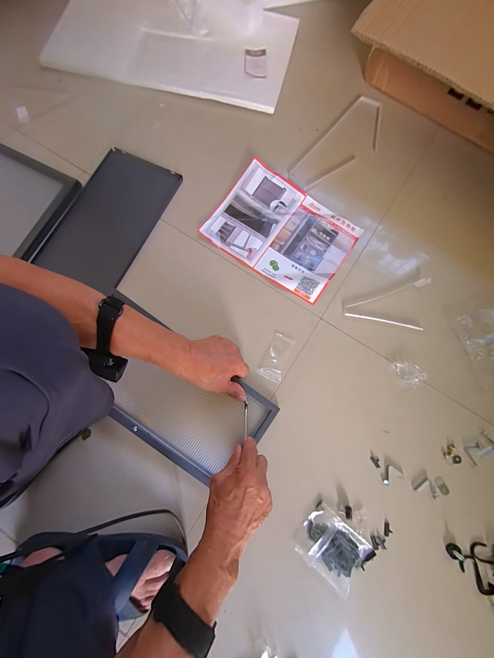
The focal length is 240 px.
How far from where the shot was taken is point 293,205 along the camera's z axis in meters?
0.52

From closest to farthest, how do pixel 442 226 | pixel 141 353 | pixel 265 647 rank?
1. pixel 141 353
2. pixel 265 647
3. pixel 442 226

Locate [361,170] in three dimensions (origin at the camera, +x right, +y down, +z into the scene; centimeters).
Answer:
(25.3, -34.9, 53.5)

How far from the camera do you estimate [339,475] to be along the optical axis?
1.368 feet

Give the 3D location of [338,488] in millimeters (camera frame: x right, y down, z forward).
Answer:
(155, 271, 412)

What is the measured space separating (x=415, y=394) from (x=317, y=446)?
0.667 ft

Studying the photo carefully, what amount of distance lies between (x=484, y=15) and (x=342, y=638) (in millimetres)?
998

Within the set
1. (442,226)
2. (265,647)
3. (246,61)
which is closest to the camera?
(265,647)

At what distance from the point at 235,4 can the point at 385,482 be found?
1065 millimetres

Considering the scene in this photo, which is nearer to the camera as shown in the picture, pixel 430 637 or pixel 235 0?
pixel 430 637

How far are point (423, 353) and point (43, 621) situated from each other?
67.0cm

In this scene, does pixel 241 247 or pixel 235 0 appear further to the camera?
pixel 235 0

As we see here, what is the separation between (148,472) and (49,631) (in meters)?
0.18

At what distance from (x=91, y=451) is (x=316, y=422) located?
39.7 centimetres

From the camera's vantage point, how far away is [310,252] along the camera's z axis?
0.50 meters

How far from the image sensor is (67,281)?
30.0cm

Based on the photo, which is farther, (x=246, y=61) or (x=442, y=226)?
(x=246, y=61)

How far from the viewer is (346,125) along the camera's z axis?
0.55 metres

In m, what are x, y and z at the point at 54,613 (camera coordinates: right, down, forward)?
(-0.234, 0.346, 0.296)

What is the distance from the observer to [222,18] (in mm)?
588

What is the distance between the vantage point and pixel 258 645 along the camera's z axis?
0.37 metres

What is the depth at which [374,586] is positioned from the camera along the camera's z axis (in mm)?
380

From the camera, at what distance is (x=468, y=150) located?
54.9cm
